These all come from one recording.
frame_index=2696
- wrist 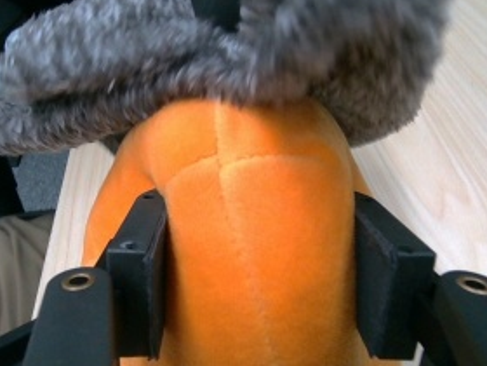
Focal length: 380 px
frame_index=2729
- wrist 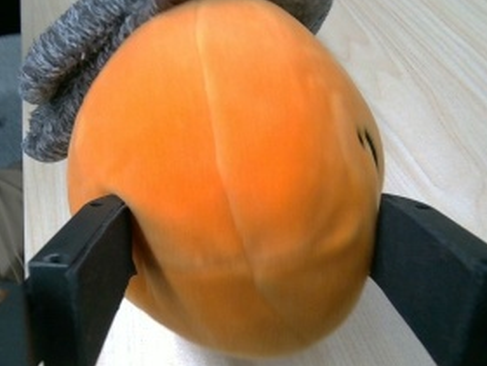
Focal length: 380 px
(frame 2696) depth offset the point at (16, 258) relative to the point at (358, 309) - 21.9 cm
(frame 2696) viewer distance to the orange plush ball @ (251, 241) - 7.5 cm
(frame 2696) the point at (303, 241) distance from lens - 7.6 cm
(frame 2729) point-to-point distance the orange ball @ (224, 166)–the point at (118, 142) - 2.8 cm
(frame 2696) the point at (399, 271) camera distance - 7.1 cm
